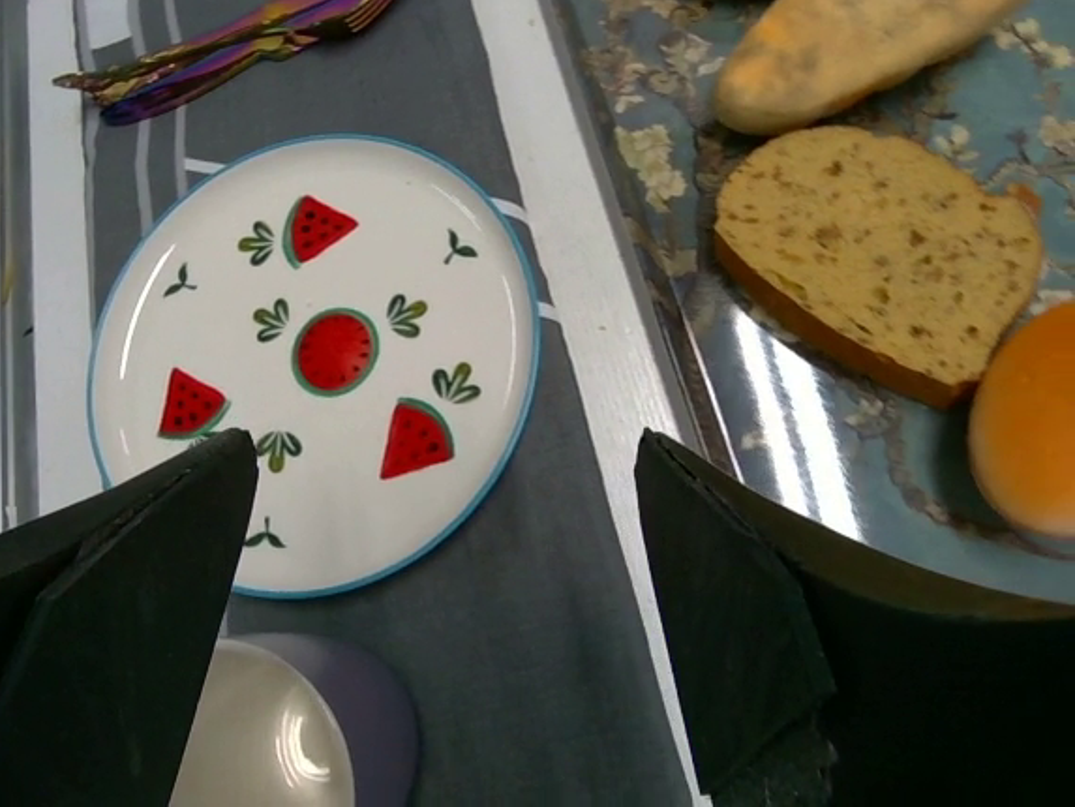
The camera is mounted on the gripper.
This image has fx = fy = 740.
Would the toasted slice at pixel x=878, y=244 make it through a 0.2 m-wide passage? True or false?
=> True
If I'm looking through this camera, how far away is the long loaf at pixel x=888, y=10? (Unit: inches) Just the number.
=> 10.9
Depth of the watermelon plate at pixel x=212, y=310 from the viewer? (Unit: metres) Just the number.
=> 0.344
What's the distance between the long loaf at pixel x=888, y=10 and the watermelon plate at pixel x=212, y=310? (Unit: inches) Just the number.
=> 12.1
